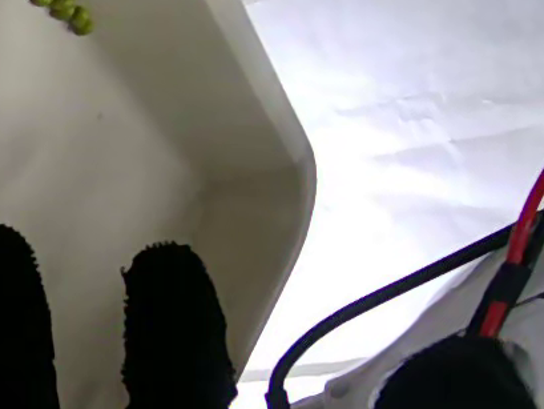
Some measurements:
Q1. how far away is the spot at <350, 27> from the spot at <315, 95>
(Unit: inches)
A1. Around 6.4 inches

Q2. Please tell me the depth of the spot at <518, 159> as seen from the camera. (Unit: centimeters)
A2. Around 177.9 centimeters

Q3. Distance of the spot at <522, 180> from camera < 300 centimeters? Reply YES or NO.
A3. YES

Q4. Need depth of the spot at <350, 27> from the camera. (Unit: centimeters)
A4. Around 181.2 centimeters

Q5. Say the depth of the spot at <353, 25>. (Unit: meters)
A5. Around 1.811 meters

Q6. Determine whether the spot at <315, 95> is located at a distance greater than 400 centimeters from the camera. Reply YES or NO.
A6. NO

